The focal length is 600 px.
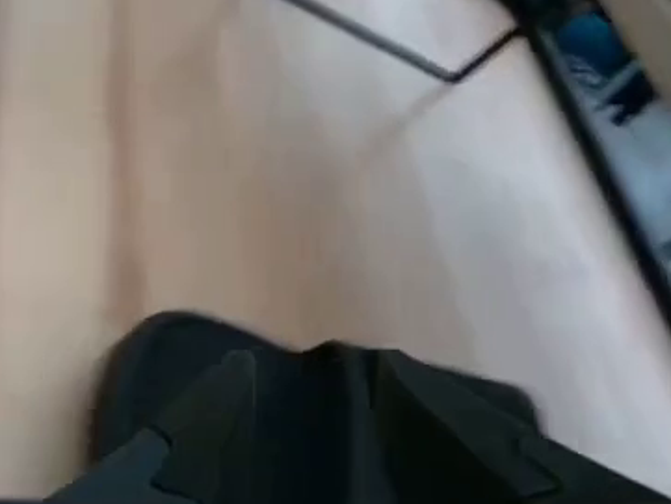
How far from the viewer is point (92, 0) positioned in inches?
9.44

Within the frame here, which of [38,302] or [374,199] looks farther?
[374,199]

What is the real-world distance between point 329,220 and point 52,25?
14.3 centimetres

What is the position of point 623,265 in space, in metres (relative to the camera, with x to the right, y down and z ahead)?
(0.245, 0.012, 0.552)

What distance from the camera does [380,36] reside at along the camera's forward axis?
43.6 cm

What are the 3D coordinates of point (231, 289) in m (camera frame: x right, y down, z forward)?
(-0.039, 0.014, 0.220)

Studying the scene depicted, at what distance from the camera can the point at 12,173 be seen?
17.6 cm

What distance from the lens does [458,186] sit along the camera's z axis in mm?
403

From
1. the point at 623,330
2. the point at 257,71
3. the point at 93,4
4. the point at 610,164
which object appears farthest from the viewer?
the point at 610,164

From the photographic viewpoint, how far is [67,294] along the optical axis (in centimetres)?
17.1

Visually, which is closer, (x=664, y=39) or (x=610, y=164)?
(x=664, y=39)

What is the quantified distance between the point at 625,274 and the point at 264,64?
15.09 inches

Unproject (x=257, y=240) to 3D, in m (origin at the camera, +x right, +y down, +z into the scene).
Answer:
(-0.032, -0.004, 0.243)

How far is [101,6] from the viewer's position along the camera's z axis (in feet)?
0.80

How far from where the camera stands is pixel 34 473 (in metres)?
0.14

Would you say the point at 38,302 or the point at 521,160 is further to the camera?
the point at 521,160

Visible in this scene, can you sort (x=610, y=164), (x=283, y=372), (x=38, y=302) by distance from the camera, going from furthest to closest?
(x=610, y=164) > (x=283, y=372) > (x=38, y=302)

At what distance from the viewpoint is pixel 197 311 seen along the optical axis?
0.19 m

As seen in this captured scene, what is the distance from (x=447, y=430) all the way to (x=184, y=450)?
3.1cm

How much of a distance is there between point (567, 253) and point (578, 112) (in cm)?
19.9

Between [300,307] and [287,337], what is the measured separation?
0.058 ft

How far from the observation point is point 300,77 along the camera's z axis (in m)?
0.33
